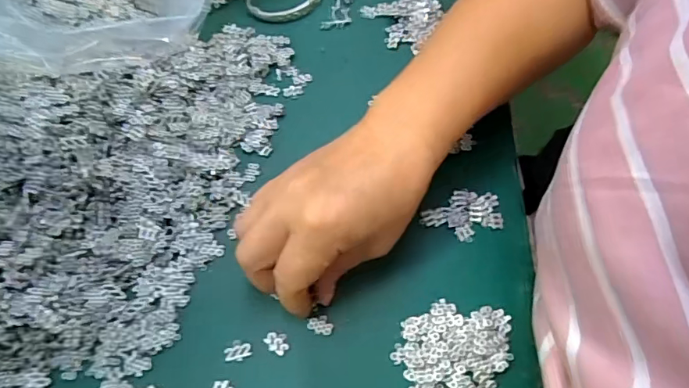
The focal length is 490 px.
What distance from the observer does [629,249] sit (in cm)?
20.3

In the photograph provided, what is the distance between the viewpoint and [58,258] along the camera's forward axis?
0.287m

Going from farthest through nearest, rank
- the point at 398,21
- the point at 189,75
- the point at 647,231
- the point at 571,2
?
the point at 398,21 → the point at 189,75 → the point at 571,2 → the point at 647,231

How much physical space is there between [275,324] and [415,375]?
0.287 feet

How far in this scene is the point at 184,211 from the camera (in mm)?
318

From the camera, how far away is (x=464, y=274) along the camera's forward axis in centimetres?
30.8

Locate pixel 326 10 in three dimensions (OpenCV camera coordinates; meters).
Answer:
(-0.015, -0.152, 0.405)

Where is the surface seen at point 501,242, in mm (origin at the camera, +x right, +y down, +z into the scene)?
(102, 31, 317)

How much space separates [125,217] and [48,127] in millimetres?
71

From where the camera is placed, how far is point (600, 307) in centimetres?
21.3

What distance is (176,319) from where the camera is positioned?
29.4 centimetres

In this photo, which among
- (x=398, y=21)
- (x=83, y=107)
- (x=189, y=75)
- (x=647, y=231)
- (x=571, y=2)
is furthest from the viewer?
(x=398, y=21)

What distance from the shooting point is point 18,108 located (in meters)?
0.299

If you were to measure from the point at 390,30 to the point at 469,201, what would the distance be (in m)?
0.160

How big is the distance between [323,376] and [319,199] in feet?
0.356

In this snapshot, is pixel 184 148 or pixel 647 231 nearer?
pixel 647 231

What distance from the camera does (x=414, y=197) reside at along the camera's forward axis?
0.261m

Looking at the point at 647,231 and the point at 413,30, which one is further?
the point at 413,30

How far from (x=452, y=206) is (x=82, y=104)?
0.817 feet

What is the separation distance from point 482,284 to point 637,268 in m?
0.114

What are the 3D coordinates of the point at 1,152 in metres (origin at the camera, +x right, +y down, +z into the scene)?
(-0.204, -0.024, 0.290)

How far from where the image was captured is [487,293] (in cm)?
30.2

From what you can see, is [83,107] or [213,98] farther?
[213,98]
